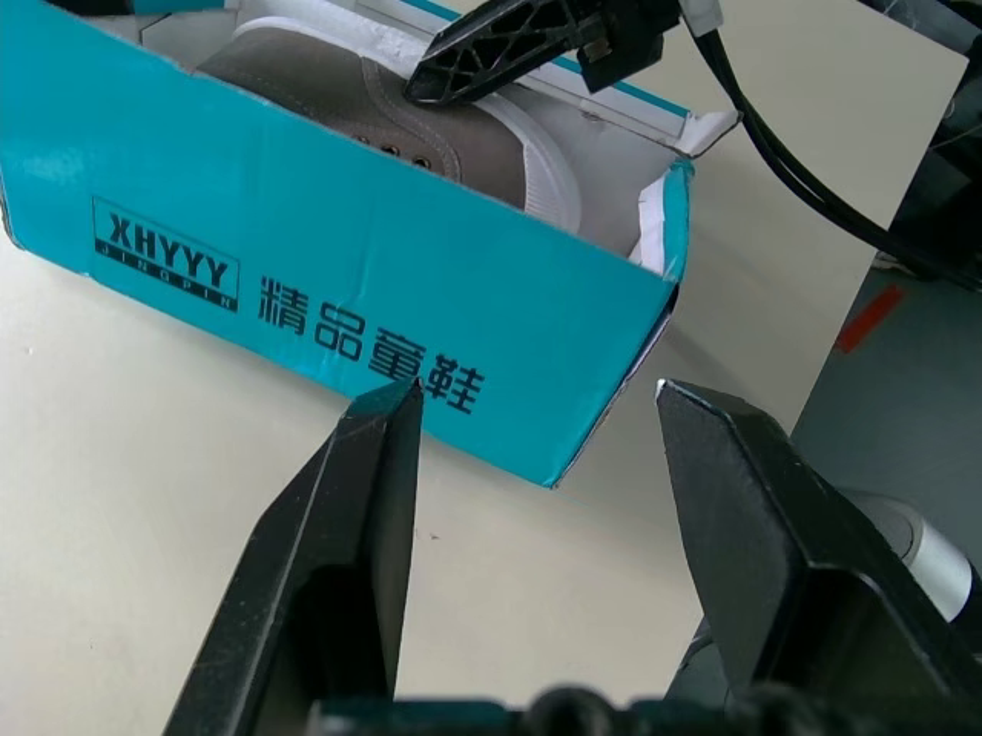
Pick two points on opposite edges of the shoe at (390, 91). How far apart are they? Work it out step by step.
True span ≈ 12.6 cm
Opposite edges: (242, 25), (572, 172)
Span in the image = √((572 - 242)² + (172 - 25)²) = 361 px
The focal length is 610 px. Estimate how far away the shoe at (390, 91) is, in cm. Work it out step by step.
Distance from the camera = focal length × true span / span in the image = 610 × 12.6 / 361 = 21.3 cm
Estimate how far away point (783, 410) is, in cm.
26.5
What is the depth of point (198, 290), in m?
0.180
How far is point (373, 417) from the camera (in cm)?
7.7
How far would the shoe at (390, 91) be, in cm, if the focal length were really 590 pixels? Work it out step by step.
Distance from the camera = focal length × true span / span in the image = 590 × 12.6 / 361 = 20.6 cm
